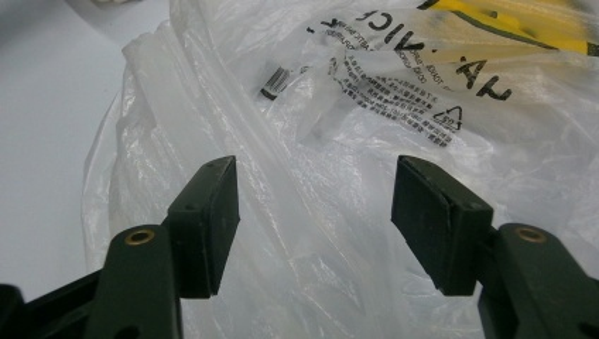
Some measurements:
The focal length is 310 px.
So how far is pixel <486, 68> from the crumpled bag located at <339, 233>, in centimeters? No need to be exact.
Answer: 11 cm.
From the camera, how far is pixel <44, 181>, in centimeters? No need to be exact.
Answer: 21 cm.
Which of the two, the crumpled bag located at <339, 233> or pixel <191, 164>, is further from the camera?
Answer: Pixel <191, 164>.
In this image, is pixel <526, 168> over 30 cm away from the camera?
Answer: No.
